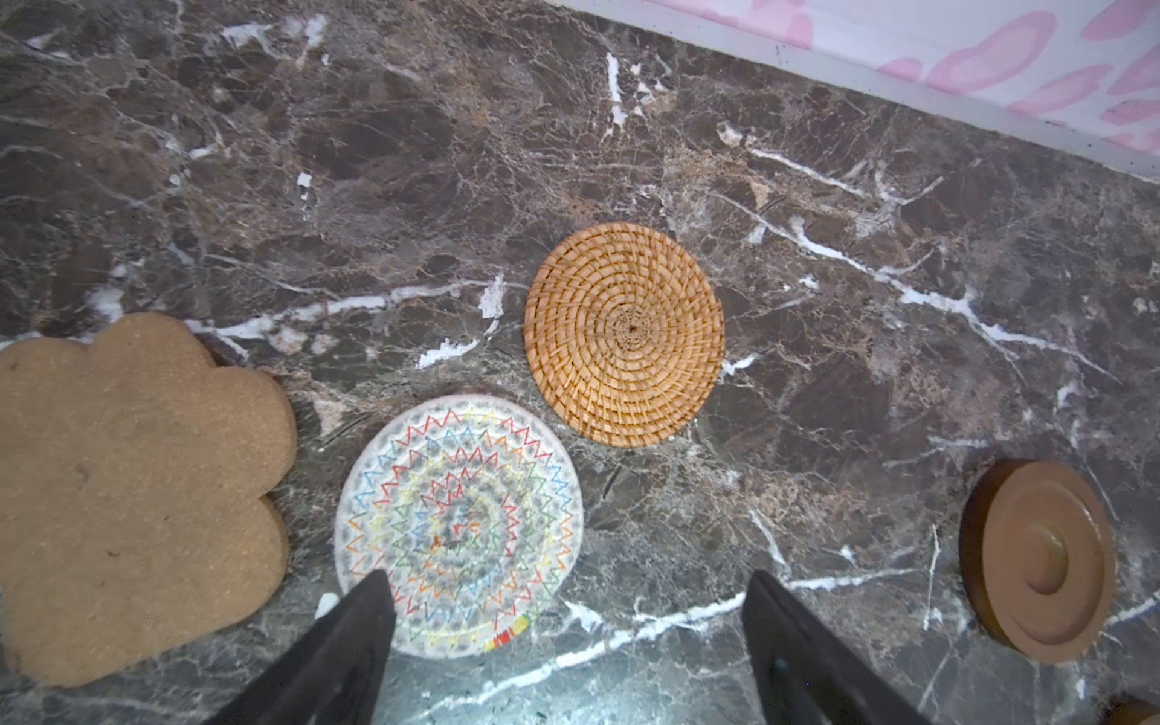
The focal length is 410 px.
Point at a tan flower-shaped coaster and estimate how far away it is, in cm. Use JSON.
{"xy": [151, 441], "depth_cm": 15.7}
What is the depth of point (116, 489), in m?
0.153
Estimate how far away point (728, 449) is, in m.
0.217
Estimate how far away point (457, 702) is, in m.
0.178
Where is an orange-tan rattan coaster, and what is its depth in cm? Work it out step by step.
Pixel: (622, 313)
Endpoints: (549, 255), (697, 411)
Size in pixels = √((697 - 549)² + (411 - 255)²) = 215 px
Actual size ≈ 10.6 cm
Depth = focal length · actual size / size in pixels = 410 · 10.6 / 215 = 20.2 cm
